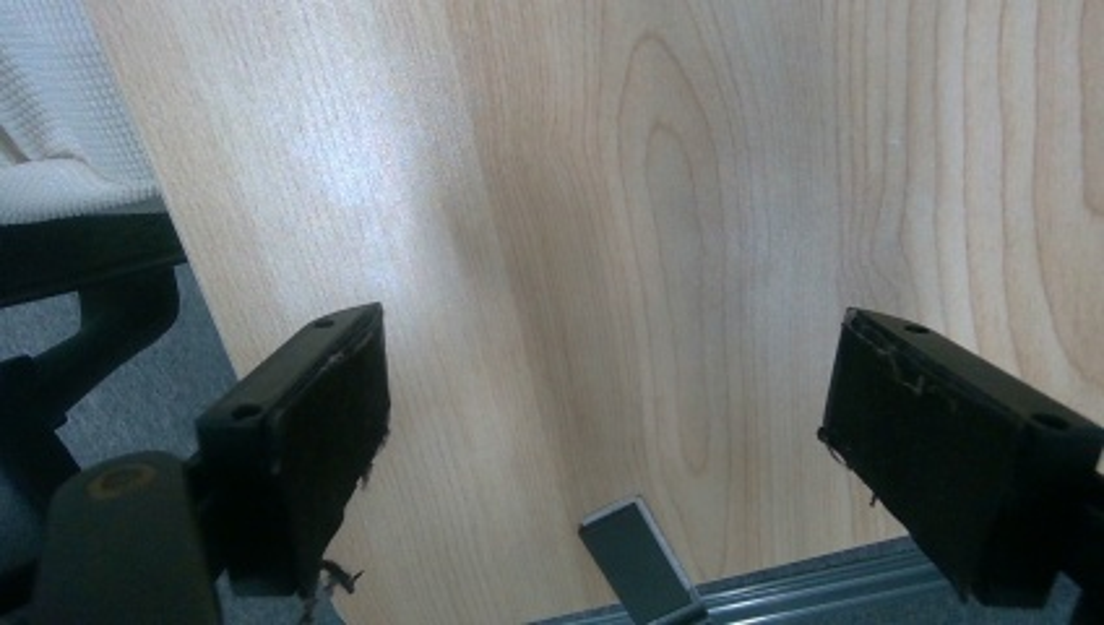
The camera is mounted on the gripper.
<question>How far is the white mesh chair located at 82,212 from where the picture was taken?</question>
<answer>20.0cm.</answer>
